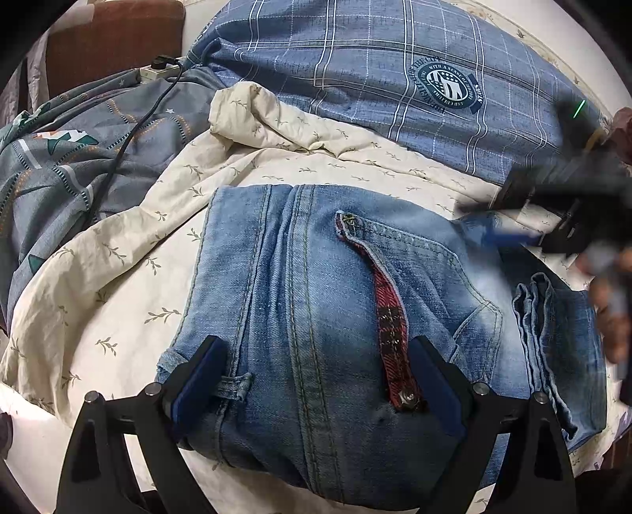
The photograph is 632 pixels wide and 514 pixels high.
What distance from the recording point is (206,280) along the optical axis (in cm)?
12.3

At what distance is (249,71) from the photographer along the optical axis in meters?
0.334

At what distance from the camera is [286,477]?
78 millimetres

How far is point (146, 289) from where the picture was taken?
6.06 inches

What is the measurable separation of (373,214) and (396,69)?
0.386m

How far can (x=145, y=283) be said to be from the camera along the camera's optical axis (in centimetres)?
15.7

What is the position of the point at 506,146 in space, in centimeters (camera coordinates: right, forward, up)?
(38.1, 32.2, 24.9)

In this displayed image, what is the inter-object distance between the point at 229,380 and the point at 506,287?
0.220 metres

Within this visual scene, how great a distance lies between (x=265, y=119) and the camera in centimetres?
30.1

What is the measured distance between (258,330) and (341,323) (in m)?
0.039

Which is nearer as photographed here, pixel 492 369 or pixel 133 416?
pixel 133 416

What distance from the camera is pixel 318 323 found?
11.1 cm

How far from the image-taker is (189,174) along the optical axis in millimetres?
235

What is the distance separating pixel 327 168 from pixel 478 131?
0.313m

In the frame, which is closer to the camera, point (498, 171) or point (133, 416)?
point (133, 416)

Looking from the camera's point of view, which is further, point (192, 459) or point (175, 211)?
point (175, 211)

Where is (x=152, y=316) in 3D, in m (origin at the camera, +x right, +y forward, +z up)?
(-0.113, 0.142, -0.031)
